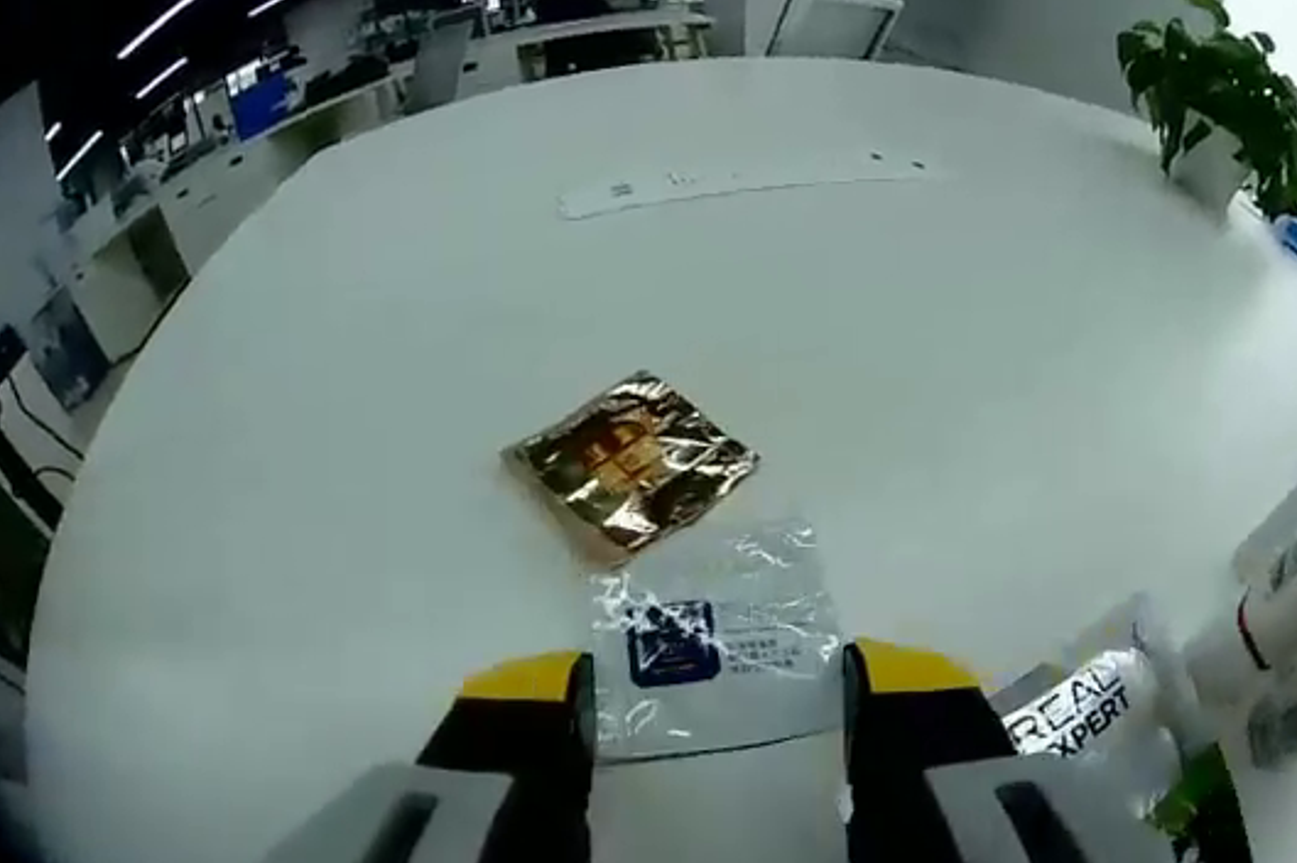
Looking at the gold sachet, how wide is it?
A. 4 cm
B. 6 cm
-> B
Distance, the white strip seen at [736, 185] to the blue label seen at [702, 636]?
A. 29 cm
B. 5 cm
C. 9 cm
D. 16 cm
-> A
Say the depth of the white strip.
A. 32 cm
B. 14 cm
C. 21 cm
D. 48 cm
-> A
